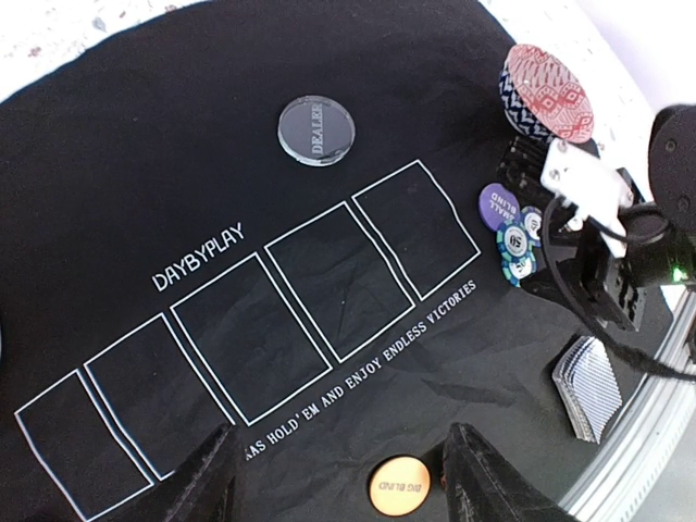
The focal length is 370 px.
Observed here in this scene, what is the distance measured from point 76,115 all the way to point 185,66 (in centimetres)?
10.0

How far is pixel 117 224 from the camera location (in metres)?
0.227

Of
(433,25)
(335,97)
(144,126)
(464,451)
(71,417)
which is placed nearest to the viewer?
(464,451)

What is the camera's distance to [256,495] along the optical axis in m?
0.214

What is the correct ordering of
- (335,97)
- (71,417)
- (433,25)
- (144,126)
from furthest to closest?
(433,25)
(335,97)
(144,126)
(71,417)

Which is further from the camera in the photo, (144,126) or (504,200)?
(504,200)

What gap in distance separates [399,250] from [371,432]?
13.6cm

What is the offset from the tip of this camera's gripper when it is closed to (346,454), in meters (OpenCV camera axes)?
(0.001, 0.087, 0.142)

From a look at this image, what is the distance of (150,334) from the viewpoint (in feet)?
0.721

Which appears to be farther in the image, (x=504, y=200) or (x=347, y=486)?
(x=504, y=200)

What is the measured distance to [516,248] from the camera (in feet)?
0.992

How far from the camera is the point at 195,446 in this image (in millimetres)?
211

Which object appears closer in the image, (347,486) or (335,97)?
(347,486)

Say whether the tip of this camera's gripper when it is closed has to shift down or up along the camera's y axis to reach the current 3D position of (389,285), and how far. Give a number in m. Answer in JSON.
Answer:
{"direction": "up", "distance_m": 0.030}

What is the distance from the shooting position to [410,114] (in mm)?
308

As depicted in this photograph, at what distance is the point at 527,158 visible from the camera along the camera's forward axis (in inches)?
7.53

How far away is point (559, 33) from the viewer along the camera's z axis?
0.429m

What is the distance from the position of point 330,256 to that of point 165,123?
0.164 metres

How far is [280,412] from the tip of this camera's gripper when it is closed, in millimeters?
154

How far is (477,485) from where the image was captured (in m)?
0.071

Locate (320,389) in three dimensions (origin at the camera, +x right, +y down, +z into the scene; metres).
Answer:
(-0.017, 0.091, 0.241)

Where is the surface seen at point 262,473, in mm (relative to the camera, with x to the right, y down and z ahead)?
(-56, 148, 219)

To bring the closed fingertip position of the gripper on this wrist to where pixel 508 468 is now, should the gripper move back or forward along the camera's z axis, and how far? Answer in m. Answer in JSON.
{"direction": "back", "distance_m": 0.027}

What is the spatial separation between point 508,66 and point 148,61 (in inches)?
12.66

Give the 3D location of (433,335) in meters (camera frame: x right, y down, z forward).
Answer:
(0.067, 0.060, 0.271)

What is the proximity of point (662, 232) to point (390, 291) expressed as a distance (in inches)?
7.53

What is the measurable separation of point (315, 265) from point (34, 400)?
23.3 cm
